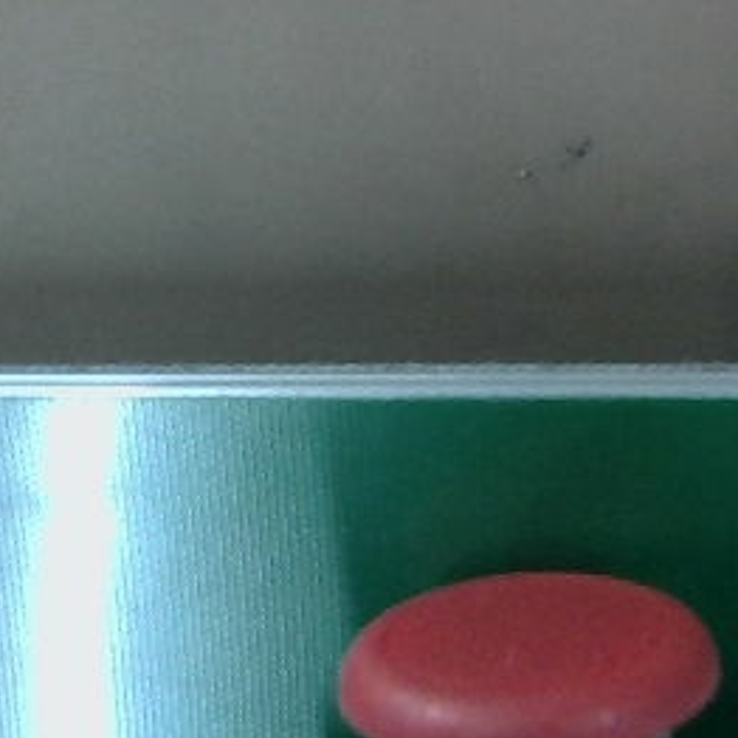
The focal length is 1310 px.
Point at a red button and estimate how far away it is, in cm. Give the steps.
Pixel: (516, 677)
Edges: (342, 681), (716, 681)
Size in pixels = 716 − 342 = 374 px
True size ≈ 4.1 cm
Distance = focal length × true size / size in pixels = 1310 × 4.1 / 374 = 14.4 cm
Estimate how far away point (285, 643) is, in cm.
16.1
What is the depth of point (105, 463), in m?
0.159
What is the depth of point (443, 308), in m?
0.223
